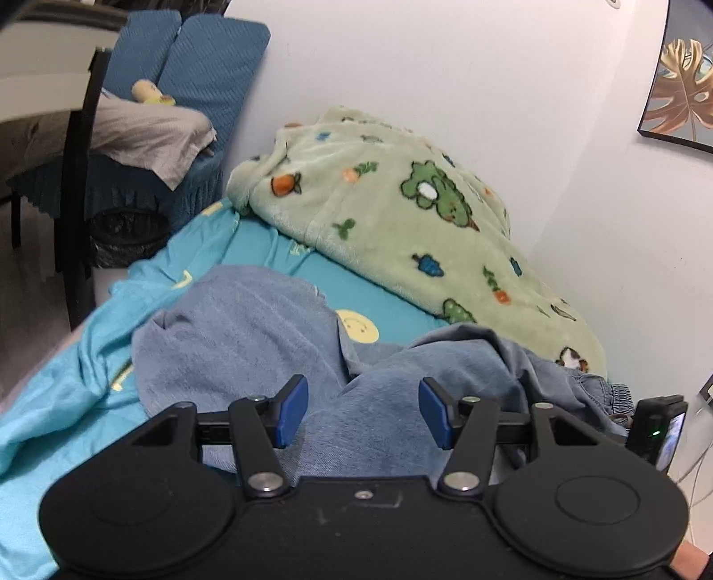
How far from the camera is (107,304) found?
256 millimetres

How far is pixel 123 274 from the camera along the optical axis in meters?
0.605

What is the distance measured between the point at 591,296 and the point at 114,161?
1.417 m

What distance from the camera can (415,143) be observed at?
29.12 inches

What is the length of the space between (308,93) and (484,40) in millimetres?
668

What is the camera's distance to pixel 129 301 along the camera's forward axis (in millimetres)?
279

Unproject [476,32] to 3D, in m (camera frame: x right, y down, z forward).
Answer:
(0.397, -0.970, 0.833)

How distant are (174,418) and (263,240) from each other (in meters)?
0.489

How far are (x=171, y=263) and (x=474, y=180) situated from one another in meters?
0.932

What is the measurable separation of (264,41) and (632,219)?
4.312ft

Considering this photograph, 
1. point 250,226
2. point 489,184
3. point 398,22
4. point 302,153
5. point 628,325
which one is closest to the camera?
point 250,226

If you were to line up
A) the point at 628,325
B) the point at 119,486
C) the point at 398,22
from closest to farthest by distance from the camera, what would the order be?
the point at 119,486, the point at 628,325, the point at 398,22

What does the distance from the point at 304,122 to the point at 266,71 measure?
24.2cm

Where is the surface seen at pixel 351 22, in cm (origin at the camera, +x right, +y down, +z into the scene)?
(-4.3, -96.1, 82.1)

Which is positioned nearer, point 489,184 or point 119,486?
point 119,486

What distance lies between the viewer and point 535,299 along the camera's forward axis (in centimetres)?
66.4

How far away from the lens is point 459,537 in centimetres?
4.4

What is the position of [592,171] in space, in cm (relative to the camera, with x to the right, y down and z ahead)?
(86.8, -51.2, 97.0)

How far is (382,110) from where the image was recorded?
992mm

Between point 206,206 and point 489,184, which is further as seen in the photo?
point 489,184

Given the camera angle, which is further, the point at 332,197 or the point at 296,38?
the point at 296,38

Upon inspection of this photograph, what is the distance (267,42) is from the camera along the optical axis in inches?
32.01

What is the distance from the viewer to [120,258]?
58.1 centimetres
